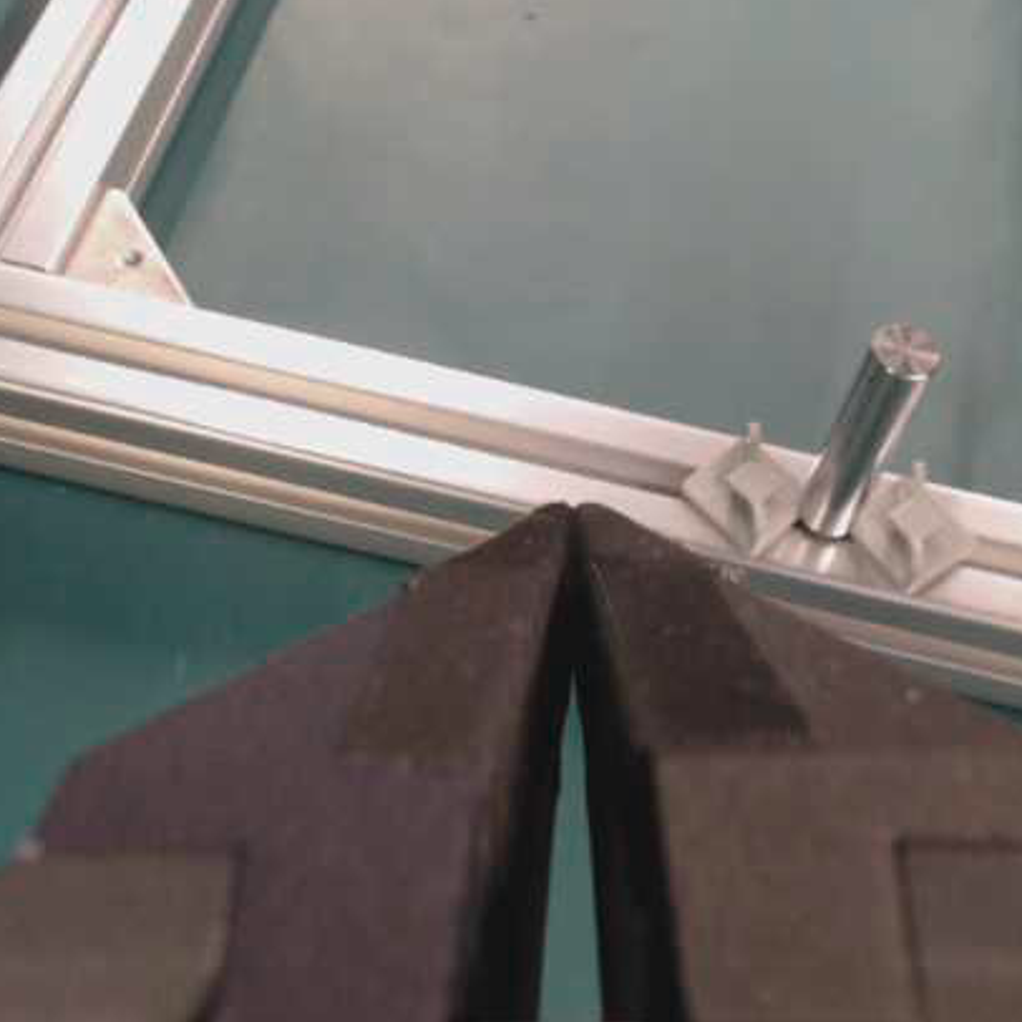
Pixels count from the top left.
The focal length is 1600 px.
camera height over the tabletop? 28.7 cm.
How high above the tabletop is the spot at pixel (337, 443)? 2.4 cm.
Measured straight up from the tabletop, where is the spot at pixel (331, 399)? 2.1 cm.
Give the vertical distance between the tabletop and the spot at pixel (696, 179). 0.0 cm.
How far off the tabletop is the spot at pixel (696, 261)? 0.0 cm.
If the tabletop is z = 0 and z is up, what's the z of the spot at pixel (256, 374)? 2.3 cm.
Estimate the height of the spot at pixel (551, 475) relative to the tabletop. 2.4 cm.
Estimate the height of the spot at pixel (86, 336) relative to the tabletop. 2.3 cm.
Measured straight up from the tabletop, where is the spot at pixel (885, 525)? 2.9 cm.
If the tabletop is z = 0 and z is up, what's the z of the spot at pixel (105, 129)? 2.4 cm.
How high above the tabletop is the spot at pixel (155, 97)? 1.6 cm.
